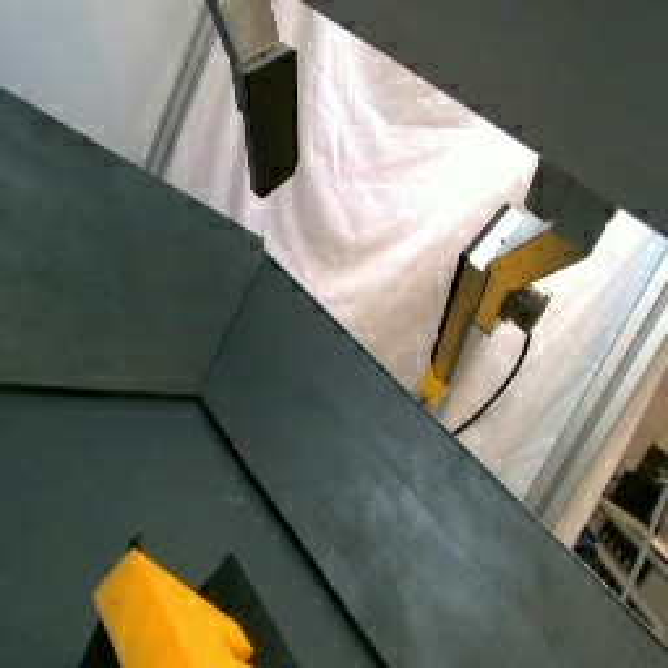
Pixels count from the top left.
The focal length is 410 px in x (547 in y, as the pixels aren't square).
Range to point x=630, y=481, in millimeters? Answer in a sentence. The camera sees point x=630, y=481 at a depth of 3710 mm.
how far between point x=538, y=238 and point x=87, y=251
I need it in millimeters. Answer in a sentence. The vector from point x=538, y=238 to point x=87, y=251 has a length of 446 mm.
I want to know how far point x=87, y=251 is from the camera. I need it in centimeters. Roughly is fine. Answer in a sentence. Point x=87, y=251 lies at roughly 42 cm from the camera.
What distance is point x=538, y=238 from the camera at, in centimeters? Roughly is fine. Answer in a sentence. The depth of point x=538, y=238 is 9 cm.
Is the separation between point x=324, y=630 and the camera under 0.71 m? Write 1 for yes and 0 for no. 1
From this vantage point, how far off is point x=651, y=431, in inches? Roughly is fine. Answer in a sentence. The distance from the camera to point x=651, y=431 is 156 in.
